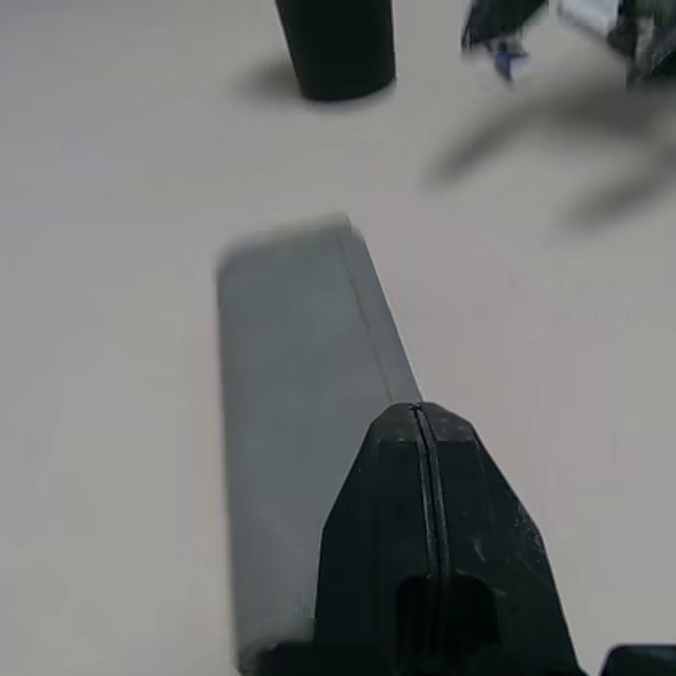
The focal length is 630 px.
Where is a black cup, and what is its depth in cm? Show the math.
Position in the image: (338, 39)
Edge pixels: (290, 50), (393, 50)
Size in pixels = 393 - 290 = 103 px
Actual size ≈ 6.0 cm
Depth = focal length * actual size / size in pixels = 630 * 6.0 / 103 = 36.7 cm
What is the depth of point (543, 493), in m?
0.173
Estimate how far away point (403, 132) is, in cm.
34.3
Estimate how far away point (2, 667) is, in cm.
16.1
